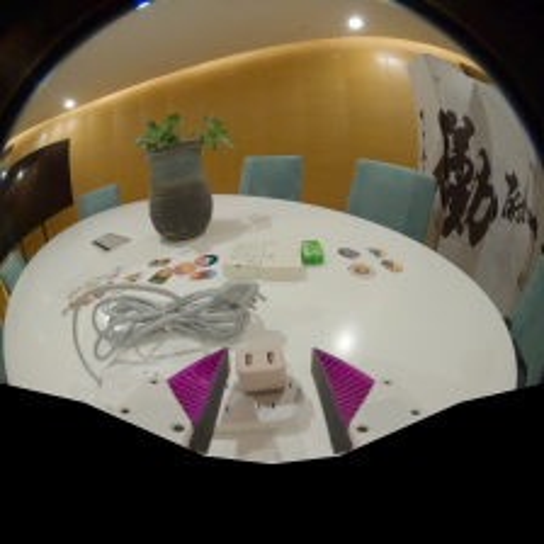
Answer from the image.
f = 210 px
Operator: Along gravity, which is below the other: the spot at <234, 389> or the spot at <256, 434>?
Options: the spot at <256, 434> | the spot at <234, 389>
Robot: the spot at <256, 434>
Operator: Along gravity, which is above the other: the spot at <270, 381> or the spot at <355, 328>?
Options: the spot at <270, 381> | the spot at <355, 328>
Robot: the spot at <270, 381>
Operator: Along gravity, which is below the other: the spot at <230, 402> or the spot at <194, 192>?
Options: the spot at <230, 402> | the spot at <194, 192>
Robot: the spot at <230, 402>
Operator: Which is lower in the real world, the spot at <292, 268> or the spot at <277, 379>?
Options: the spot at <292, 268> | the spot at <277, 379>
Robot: the spot at <292, 268>
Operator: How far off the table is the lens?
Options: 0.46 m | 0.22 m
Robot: 0.22 m
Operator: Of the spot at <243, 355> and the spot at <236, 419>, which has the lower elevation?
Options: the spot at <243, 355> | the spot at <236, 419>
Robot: the spot at <236, 419>
